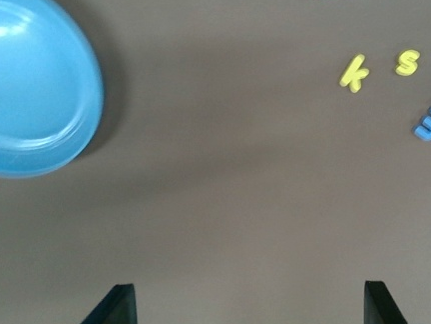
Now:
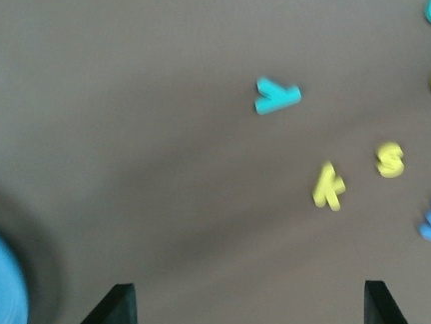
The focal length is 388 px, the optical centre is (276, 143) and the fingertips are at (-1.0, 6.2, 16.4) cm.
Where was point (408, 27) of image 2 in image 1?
out of view
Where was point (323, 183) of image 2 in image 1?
[352, 68]
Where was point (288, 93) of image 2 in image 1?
out of view
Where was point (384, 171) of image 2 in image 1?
[400, 70]
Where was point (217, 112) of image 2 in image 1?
out of view
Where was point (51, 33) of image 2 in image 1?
out of view
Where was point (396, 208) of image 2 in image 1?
[401, 103]
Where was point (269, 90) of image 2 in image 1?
out of view
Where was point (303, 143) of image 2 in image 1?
[345, 31]
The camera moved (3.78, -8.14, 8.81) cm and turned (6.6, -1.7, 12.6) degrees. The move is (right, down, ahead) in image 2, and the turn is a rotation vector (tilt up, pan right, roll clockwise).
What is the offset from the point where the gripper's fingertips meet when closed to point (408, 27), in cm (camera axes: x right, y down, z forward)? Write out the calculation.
Same point in image 1: out of view, so can't triangulate
Depth ≈ 28.9 cm
Right of the camera = (x − centre x) × depth ÷ focal length = (408 − 276) × 28.9 ÷ 388 = 9.8 cm
Down from the camera = (y − centre y) × depth ÷ focal length = (27 − 143) × 28.9 ÷ 388 = -8.6 cm
From the fingertips = (right, down, depth) − fingertips = (9.8, -8.6, 28.9) − (-1.0, 6.2, 16.4) = (10.8, -14.8, 12.5) cm
If I closed now, would that point be between the fingertips? no
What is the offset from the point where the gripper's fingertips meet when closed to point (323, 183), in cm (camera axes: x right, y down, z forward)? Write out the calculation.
Same point in image 1: (352, 68)
Lens distortion: small
Without the rotation = (352, 68) rotated by (-6.6, 1.7, -12.6) degrees = (349, 97)
Parallax in y = 97 − 183 = -86 px
Pixels from centre = 97 − 143 = -46 px
Depth = (focal length × move down − pixels from centre × move ahead) ÷ parallax = (388 × (-8.14) − (-46) × 8.81) ÷ (-86) = (-3158.32 − (-405.26)) ÷ (-86) = -2753.06 ÷ (-86) = 32.0 cm
Right of the camera = (x − centre x) × depth ÷ focal length = (323 − 276) × 32.0 ÷ 388 = 3.9 cm
Down from the camera = (y − centre y) × depth ÷ focal length = (183 − 143) × 32.0 ÷ 388 = 3.3 cm
From the fingertips = (right, down, depth) − fingertips = (3.9, 3.3, 32.0) − (-1.0, 6.2, 16.4) = (4.9, -2.9, 15.6) cm
If I closed now, would that point be between the fingertips? no
